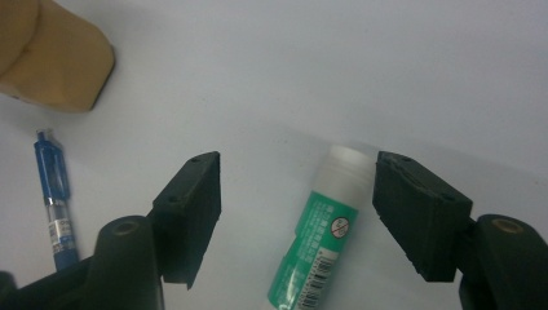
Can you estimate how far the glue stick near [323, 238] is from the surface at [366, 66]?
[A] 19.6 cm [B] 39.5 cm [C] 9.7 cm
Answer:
[C]
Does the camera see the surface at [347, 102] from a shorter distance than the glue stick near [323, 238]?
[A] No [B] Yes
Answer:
[A]
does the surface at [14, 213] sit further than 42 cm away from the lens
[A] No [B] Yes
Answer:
[A]
